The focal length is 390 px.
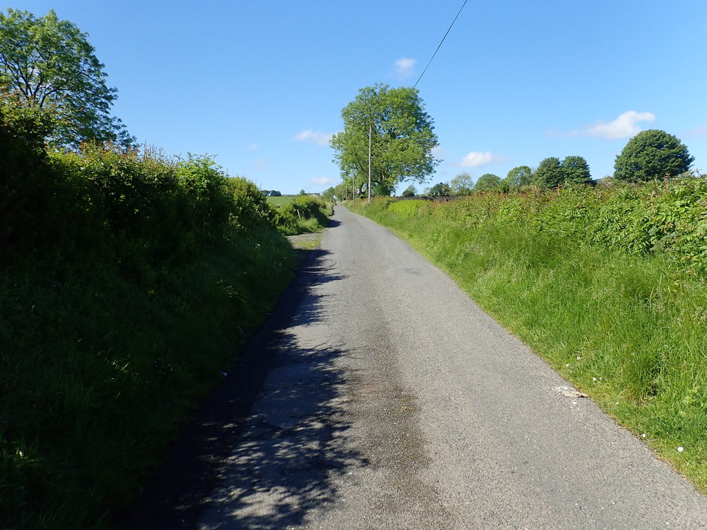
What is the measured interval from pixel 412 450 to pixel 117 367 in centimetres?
289

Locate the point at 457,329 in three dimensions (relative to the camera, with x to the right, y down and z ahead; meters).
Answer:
(1.67, 1.04, 6.28)

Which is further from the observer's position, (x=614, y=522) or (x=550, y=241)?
(x=550, y=241)

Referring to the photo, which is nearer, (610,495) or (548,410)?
(610,495)

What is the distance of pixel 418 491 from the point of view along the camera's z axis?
2.85 meters

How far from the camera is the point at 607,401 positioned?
3887 mm

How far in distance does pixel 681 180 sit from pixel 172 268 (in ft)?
27.9

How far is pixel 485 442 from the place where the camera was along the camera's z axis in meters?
3.41

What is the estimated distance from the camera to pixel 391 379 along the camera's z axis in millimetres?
4668

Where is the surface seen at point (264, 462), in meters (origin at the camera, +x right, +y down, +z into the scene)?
(-0.75, 1.65, 3.26)

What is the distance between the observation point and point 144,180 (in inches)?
257

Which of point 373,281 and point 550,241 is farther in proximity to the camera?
point 373,281

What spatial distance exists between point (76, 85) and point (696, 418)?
35815 mm

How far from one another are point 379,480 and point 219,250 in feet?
24.0

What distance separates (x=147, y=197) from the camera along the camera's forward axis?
6.55 m

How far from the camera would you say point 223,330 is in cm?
600

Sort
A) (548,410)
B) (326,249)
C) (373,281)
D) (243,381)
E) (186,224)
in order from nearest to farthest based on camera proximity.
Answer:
1. (548,410)
2. (243,381)
3. (186,224)
4. (373,281)
5. (326,249)

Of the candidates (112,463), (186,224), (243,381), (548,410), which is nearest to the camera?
(112,463)

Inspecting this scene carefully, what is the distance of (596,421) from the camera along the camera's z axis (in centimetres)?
365

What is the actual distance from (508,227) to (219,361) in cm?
805

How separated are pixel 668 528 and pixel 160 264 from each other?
6861mm

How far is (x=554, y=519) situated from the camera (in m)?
2.55

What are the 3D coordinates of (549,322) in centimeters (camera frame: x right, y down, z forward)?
(280, 82, 555)
